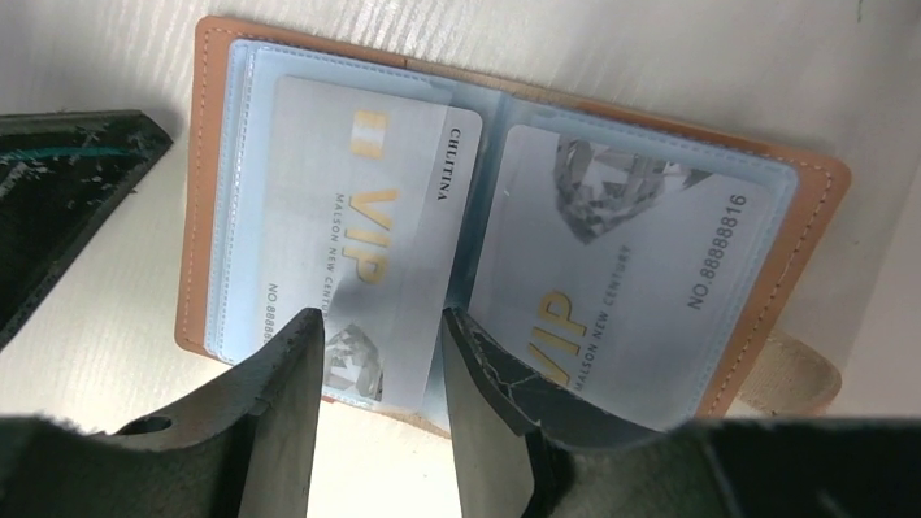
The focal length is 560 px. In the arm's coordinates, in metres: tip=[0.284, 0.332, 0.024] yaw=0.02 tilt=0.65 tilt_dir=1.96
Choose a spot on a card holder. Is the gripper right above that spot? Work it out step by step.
Card holder: at (253, 55)
Going straight down, the gripper lands at: (382, 316)
Error right in the image ≈ -0.034 m
Error up in the image ≈ 0.067 m
Image right, in the arm's axes = (cos(yaw), sin(yaw)) = (cos(0.02), sin(0.02)) = (1.000, 0.020)
Image up, in the arm's axes = (-sin(yaw), cos(yaw)) = (-0.020, 1.000)
Move = error right * image right + error up * image up = -0.034 * (1.000, 0.020) + 0.067 * (-0.020, 1.000) = (-0.035, 0.066) m
New position = tip + move = (0.284, 0.332) + (-0.035, 0.066) = (0.249, 0.398) m
Length of the move = sqrt((-0.035)^2 + 0.066^2) = 0.075 m
Lined up (within 0.02 m)? 0.075 >= 0.02, so no
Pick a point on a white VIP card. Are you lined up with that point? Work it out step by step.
White VIP card: at (372, 149)
Going straight down, the gripper lands at: (382, 316)
Error right in the image ≈ -0.002 m
Error up in the image ≈ 0.044 m
Image right, in the arm's axes = (cos(yaw), sin(yaw)) = (cos(0.02), sin(0.02)) = (1.000, 0.020)
Image up, in the arm's axes = (-sin(yaw), cos(yaw)) = (-0.020, 1.000)
Move = error right * image right + error up * image up = -0.002 * (1.000, 0.020) + 0.044 * (-0.020, 1.000) = (-0.003, 0.044) m
New position = tip + move = (0.284, 0.332) + (-0.003, 0.044) = (0.281, 0.376) m
Length of the move = sqrt((-0.003)^2 + 0.044^2) = 0.044 m
Lined up (within 0.02 m)? 0.044 >= 0.02, so no
